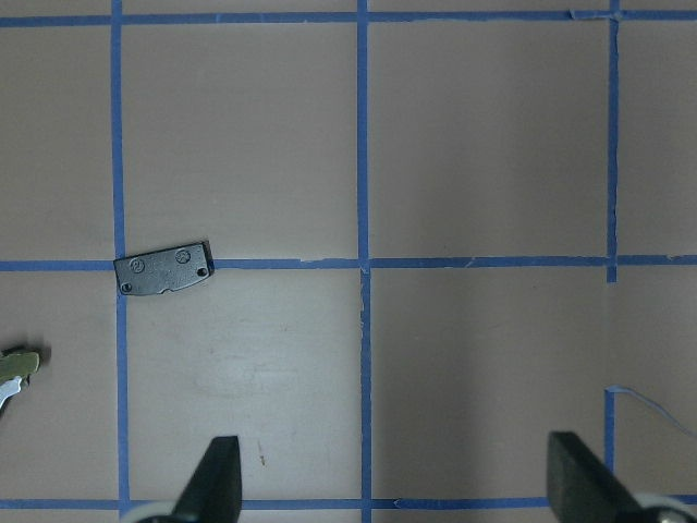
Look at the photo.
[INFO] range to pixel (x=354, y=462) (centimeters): 50.1
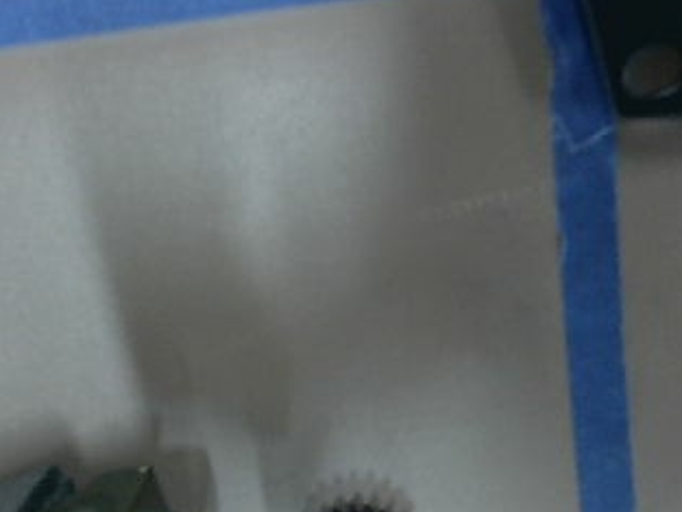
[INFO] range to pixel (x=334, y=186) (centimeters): 16.8
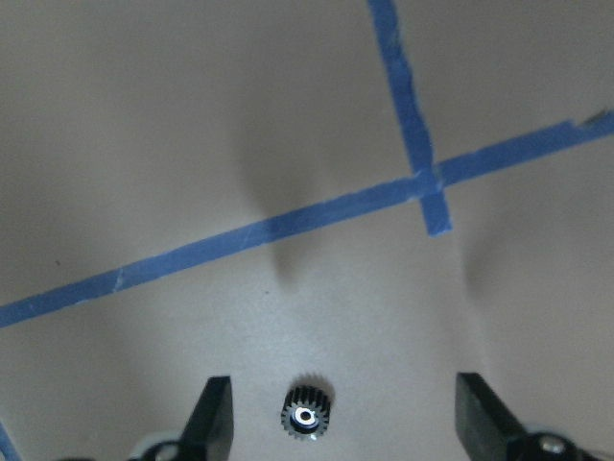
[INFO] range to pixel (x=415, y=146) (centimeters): 17.1
